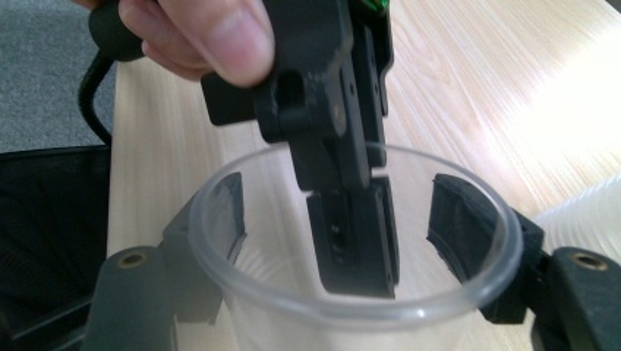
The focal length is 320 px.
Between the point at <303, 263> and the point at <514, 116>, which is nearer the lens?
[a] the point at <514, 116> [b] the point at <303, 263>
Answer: b
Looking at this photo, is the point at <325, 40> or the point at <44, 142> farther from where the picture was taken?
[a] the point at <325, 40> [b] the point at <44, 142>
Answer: b
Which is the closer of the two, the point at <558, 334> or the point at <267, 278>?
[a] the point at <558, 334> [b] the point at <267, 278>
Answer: a
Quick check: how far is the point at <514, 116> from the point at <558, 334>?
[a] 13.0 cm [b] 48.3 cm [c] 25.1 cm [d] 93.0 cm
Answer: c
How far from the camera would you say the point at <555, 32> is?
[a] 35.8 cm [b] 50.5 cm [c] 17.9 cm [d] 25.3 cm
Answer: a
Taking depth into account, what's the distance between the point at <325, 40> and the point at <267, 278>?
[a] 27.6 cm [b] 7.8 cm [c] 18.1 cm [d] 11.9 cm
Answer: d
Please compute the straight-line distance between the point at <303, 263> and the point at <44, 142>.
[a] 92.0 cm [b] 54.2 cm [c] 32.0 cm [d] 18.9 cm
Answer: a
